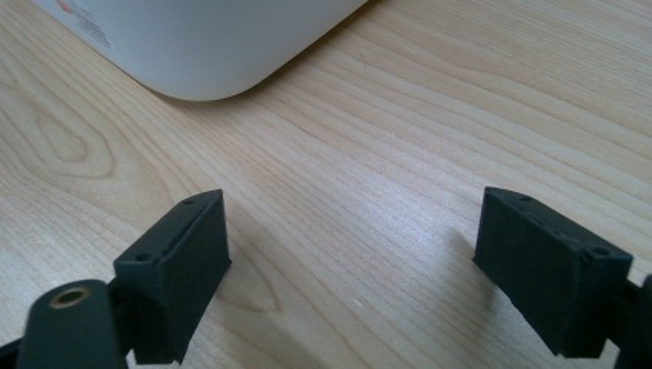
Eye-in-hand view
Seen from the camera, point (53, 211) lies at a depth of 11.5 cm.
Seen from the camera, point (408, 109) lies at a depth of 13.7 cm.
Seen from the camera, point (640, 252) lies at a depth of 10.8 cm.
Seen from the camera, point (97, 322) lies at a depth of 4.6 cm.
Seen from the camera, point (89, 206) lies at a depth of 11.5 cm.
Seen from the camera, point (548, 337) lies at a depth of 6.7 cm.
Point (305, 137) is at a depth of 13.0 cm.
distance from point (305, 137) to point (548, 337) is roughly 9.6 cm
